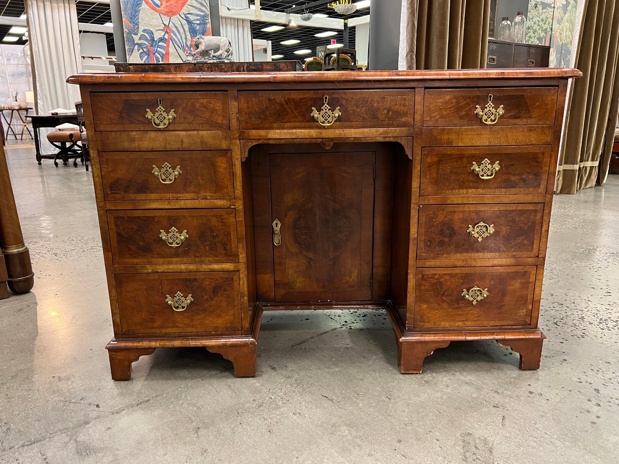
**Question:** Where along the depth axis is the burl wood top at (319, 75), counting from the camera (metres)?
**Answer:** About 1.34 m

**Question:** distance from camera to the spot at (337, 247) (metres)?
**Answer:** About 1.75 m

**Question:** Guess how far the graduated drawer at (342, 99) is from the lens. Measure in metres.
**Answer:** About 1.38 m

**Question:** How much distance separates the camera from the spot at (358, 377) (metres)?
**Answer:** About 1.53 m

